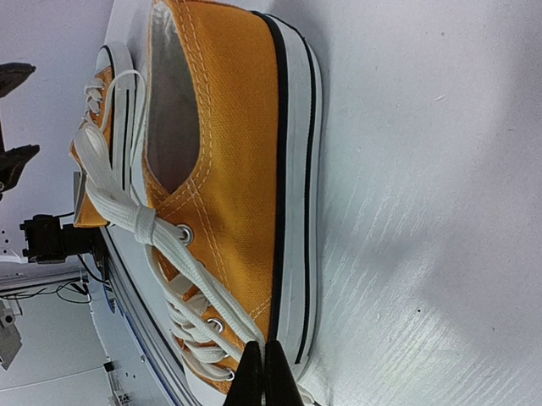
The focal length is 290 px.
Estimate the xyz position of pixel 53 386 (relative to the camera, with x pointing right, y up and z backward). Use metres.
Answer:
(-1.335, -1.157, -1.253)

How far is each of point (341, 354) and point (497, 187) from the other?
10.8cm

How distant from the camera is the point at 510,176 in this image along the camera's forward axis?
0.246ft

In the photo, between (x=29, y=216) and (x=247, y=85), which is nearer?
(x=247, y=85)

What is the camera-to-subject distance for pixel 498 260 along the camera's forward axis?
0.080 meters

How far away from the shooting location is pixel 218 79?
0.101 meters

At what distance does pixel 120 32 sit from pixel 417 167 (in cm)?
49.5

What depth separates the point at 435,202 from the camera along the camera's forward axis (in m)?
0.097

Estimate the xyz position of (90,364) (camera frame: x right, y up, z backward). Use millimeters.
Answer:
(-1104, -1023, -1423)

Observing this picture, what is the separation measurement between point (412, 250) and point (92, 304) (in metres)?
0.896

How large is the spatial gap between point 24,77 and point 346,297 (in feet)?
0.688

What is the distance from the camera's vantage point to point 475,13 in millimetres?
73

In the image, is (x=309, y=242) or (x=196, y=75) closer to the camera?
(x=196, y=75)

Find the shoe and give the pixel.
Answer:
(237, 169)

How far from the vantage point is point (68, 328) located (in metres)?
1.256

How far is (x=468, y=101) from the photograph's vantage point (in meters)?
0.083

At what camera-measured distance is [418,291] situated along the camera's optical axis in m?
0.104

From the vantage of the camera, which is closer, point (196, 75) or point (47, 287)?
point (196, 75)
